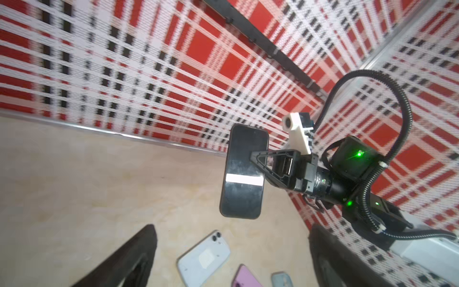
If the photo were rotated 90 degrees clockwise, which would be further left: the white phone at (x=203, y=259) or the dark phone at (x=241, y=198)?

the white phone

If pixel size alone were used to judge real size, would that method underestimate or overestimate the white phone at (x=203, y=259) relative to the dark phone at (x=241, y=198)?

underestimate

